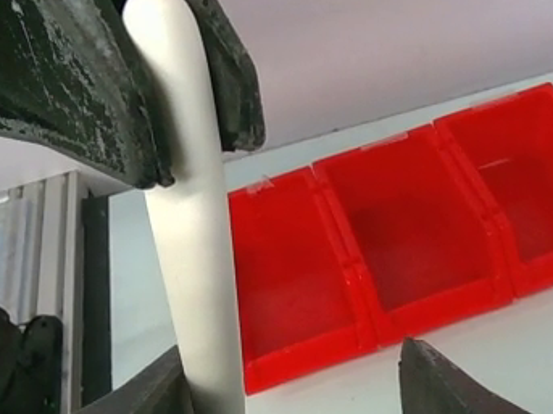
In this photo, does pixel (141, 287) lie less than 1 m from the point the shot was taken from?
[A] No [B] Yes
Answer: B
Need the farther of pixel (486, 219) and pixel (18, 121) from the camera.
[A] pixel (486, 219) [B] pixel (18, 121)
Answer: A
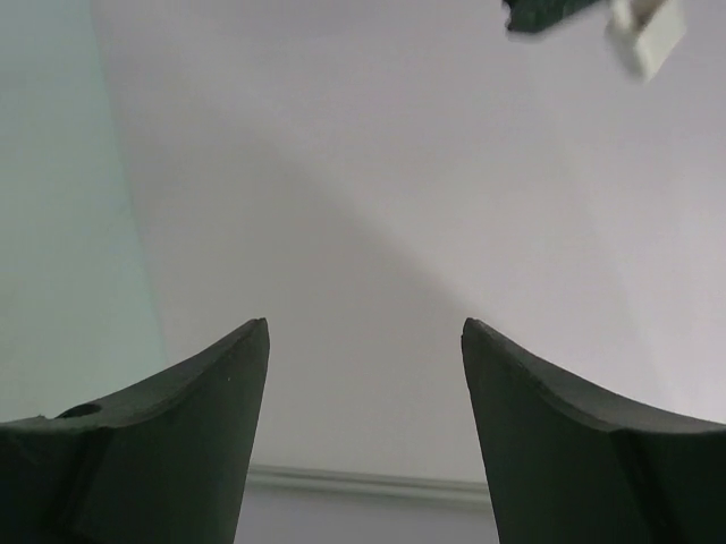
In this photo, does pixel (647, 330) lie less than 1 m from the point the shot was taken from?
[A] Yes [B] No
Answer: A
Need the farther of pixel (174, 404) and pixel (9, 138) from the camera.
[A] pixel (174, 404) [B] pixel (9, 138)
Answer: B
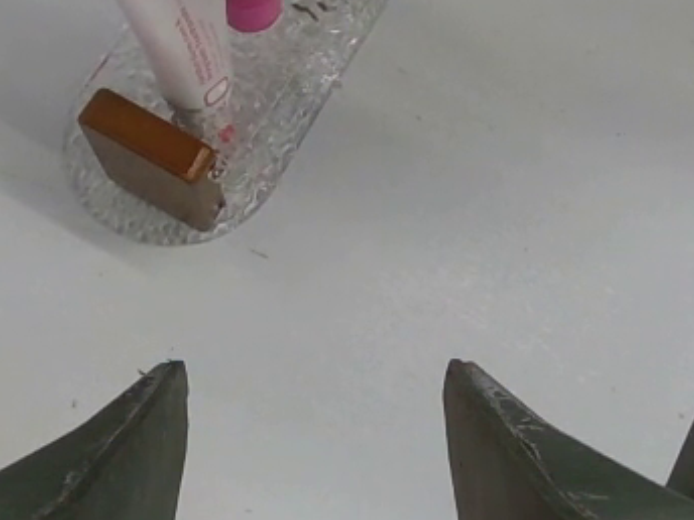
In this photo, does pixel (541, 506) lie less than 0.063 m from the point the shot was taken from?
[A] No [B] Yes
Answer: A
